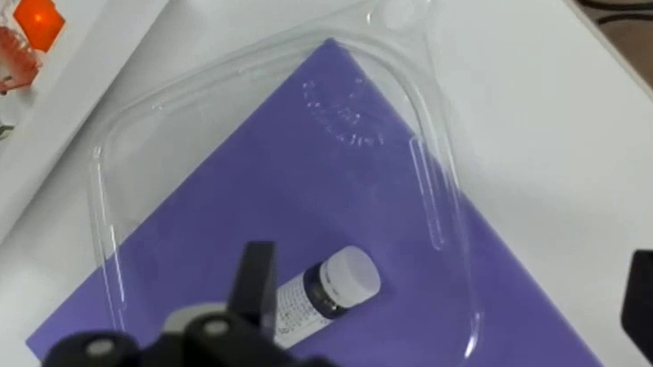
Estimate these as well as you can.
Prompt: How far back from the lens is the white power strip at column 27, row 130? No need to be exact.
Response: around 0.28 m

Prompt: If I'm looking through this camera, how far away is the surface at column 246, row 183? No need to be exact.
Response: around 0.29 m

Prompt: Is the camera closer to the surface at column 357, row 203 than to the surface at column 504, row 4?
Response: no

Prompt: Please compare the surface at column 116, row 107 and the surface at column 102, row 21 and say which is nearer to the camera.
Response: the surface at column 102, row 21

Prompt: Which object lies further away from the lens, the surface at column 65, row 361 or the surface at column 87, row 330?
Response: the surface at column 87, row 330

